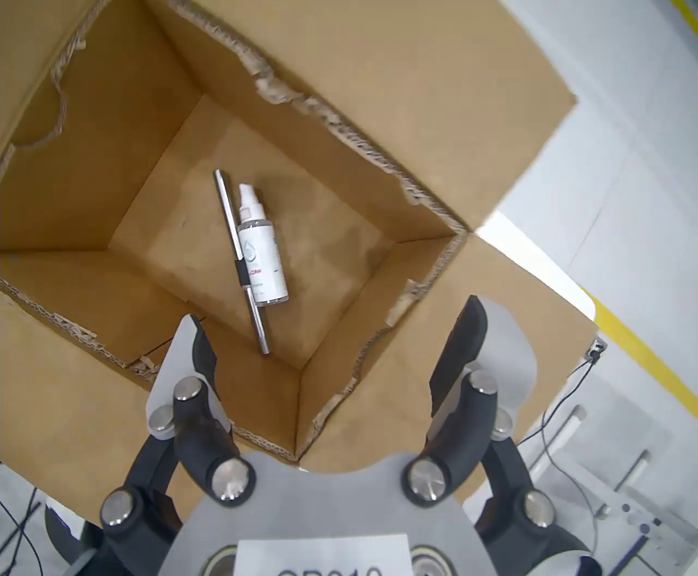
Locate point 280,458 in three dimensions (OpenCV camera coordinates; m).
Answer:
(-0.045, 0.124, 0.205)

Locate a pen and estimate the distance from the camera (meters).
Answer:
(258, 322), 0.334 meters

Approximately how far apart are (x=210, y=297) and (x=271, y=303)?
0.285 feet

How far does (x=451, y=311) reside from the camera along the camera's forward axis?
0.650 ft

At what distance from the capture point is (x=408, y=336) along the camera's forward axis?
20.0cm

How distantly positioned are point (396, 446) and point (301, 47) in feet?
0.930

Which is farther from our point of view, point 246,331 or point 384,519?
point 246,331

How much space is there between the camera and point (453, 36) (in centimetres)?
15.4

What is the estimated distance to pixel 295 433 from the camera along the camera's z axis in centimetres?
23.8

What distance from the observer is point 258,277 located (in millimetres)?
299

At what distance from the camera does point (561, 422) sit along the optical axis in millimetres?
1177

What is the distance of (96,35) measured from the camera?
15.5cm

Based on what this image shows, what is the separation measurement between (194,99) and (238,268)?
20.0 centimetres

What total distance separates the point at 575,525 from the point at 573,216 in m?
1.565

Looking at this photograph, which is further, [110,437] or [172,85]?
[172,85]

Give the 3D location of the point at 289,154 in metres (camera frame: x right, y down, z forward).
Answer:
(-0.058, -0.163, 0.299)

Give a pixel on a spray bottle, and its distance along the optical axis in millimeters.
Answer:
(260, 256), 296 millimeters

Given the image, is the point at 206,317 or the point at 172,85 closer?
the point at 172,85

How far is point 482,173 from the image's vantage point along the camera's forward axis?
18.1cm
